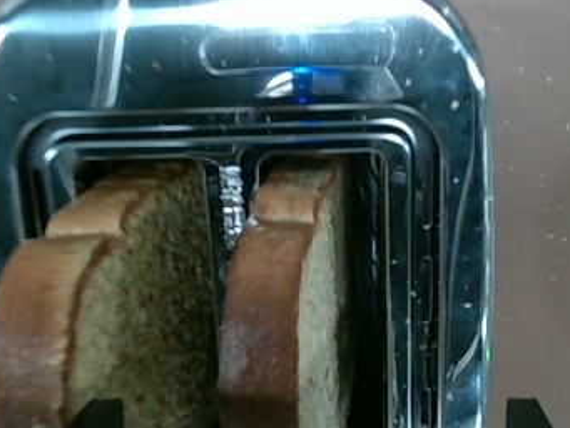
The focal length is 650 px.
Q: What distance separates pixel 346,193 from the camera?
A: Pixel 346,193 sits about 19.8 cm away.
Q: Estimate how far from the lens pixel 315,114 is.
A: Maybe 17.8 cm.
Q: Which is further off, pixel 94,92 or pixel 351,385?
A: Farther: pixel 351,385
